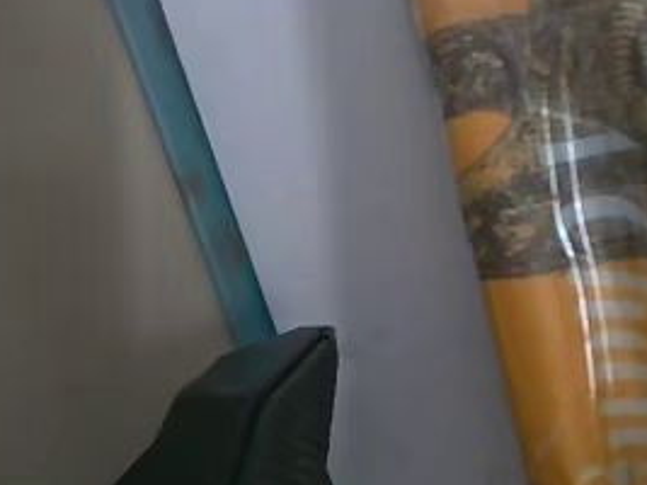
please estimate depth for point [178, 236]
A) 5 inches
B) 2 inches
A) 5 inches
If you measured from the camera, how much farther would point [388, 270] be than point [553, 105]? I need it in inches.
1 inch.
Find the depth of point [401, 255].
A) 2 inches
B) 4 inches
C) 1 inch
B) 4 inches
